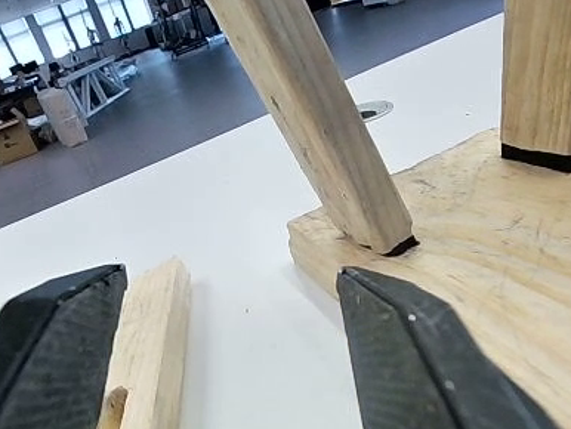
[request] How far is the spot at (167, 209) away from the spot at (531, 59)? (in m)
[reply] Estimated: 0.271 m.
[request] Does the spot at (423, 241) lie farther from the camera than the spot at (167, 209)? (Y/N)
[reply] N
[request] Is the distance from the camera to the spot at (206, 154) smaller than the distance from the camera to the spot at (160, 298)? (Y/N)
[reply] N
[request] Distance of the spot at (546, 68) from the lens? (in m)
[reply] Looks like 0.204 m.
